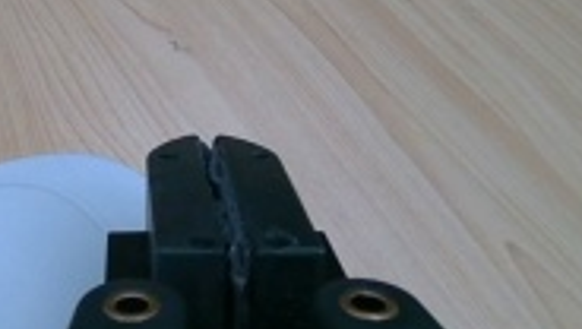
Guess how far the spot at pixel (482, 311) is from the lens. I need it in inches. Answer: 10.1
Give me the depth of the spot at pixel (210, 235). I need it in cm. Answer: 8.3
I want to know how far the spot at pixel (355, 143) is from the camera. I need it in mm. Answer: 293
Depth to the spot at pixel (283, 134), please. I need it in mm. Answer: 290
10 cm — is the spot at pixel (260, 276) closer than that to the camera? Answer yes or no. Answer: yes
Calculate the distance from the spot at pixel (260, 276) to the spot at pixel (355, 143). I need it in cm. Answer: 21.7
